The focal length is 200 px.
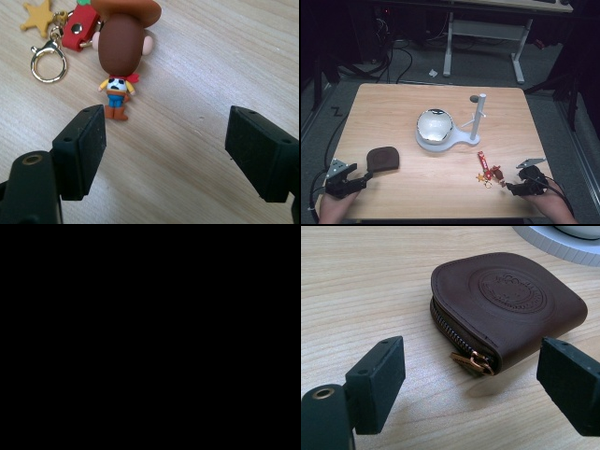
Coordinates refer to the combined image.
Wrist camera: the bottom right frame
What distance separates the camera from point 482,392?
0.412 ft

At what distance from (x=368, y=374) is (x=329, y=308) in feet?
0.357

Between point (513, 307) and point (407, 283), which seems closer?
point (513, 307)

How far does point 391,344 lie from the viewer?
0.279 feet

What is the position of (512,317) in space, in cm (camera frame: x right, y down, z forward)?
(3.8, -1.3, 12.5)

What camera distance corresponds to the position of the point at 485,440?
0.359ft

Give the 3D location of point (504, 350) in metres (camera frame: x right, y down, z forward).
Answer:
(0.029, 0.007, 0.108)

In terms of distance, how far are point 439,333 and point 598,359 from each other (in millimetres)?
125

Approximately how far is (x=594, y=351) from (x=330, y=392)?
179 mm

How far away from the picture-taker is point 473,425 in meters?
0.113

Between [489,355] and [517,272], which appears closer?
[489,355]

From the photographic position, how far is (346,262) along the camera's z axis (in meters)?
0.179

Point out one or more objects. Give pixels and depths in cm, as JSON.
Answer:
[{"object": "pouch", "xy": [509, 300], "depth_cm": 13.5}]

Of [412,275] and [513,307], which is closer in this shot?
[513,307]

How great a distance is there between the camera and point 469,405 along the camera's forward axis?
119 millimetres

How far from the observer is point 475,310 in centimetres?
12.4

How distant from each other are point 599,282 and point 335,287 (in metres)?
0.262

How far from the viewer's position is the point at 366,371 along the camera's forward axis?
0.066 metres
